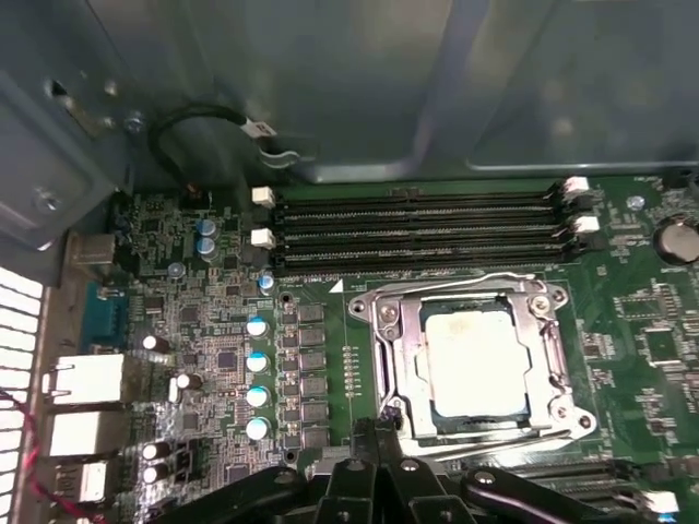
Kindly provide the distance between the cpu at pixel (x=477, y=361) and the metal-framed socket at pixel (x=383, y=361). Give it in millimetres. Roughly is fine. 40 mm
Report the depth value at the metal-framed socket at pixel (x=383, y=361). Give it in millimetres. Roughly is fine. 189 mm
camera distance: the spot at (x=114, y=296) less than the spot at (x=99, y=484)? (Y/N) N
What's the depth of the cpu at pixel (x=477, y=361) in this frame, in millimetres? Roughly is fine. 186 mm
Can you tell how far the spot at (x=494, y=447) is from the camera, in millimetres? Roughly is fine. 181 mm
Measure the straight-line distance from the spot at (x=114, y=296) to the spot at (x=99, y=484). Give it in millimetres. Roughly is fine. 76 mm
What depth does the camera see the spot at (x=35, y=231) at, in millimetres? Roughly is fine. 142 mm
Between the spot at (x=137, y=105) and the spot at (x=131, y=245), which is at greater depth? The spot at (x=131, y=245)
